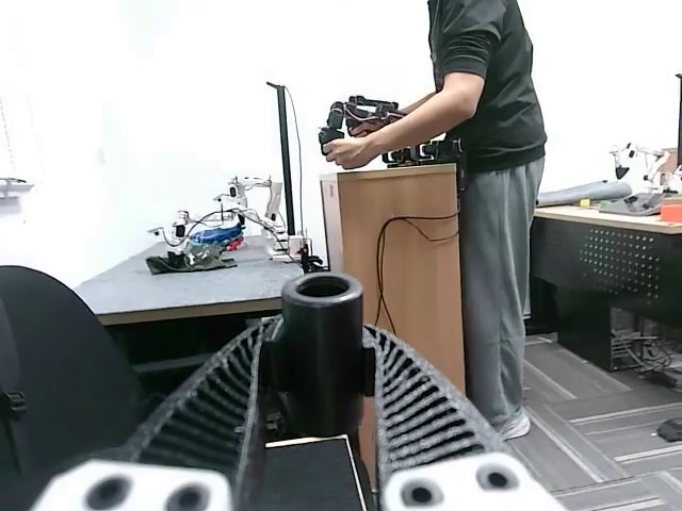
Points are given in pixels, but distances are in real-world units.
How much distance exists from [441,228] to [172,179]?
1.262 m

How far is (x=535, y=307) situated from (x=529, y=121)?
4.296ft

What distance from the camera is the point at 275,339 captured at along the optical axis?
0.390 ft

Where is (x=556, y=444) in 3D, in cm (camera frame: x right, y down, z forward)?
(63.0, 55.9, 138.3)

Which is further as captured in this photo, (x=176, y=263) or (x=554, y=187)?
(x=554, y=187)

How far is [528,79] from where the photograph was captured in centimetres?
113.9

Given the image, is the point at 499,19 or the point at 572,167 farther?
the point at 572,167

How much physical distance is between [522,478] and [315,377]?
0.175 ft

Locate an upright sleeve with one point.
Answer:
[321,341]

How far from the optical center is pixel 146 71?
6.236ft

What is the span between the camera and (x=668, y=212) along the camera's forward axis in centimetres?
158.6

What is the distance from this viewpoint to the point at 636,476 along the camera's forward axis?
1.222 m

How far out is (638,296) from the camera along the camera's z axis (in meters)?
1.649

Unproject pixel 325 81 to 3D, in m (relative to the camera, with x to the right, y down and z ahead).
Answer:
(-0.043, -0.711, 2.061)

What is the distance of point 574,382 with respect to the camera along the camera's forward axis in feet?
5.695

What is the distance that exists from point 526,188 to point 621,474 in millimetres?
771

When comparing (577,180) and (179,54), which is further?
(577,180)

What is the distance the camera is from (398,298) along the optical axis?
1.186 meters
